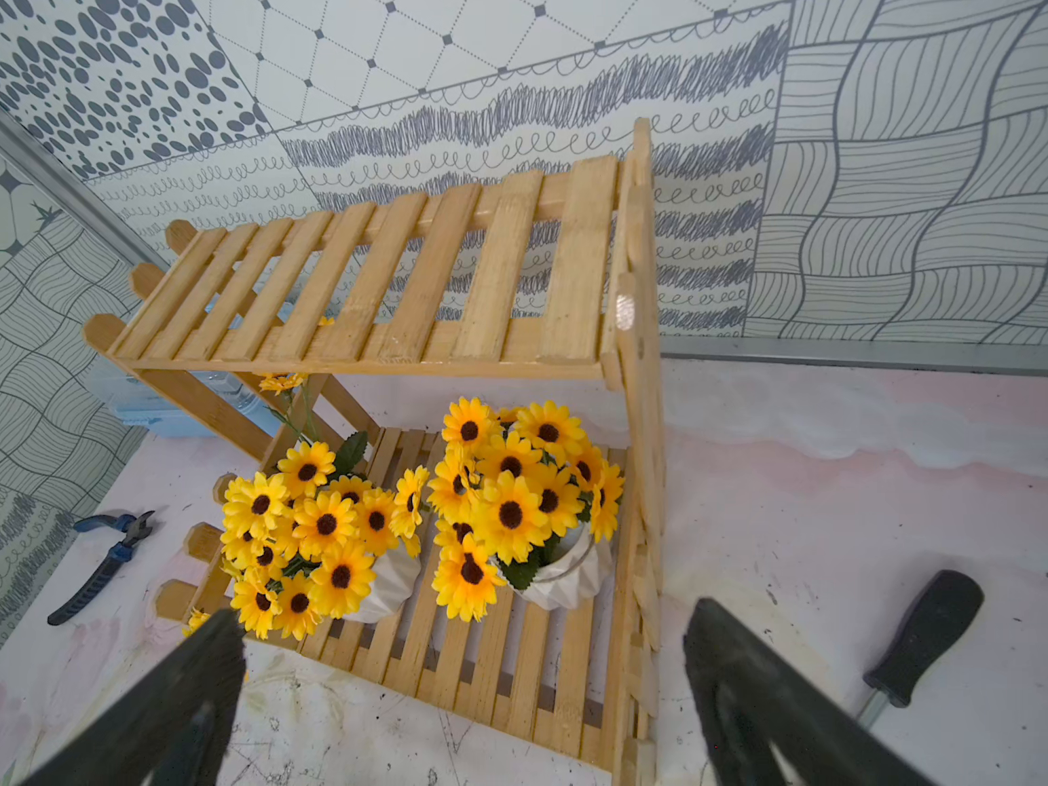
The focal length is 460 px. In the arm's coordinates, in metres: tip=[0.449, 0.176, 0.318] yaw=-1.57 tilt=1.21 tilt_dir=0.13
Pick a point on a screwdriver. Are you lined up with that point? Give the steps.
Screwdriver: pixel (920, 641)
Going straight down, the gripper lands at: (604, 746)
Offset right in the image ≈ 0.192 m
Offset up in the image ≈ 0.043 m
Image right, in the arm's axes = (cos(yaw), sin(yaw)) = (cos(-1.57), sin(-1.57)) = (0.001, -1.000)
Image up, in the arm's axes = (-sin(yaw), cos(yaw)) = (1.000, 0.001)
Move = offset right × image right + offset up × image up = 0.192 × (0.001, -1.000) + 0.043 × (1.000, 0.001) = (0.043, -0.192) m
New position = tip + move = (0.449, 0.176) + (0.043, -0.192) = (0.492, -0.016) m
Distance to move = √(0.043² + (-0.192)²) = 0.197 m
Lined up (within 0.02 m)? 0.197 ≥ 0.02, so no
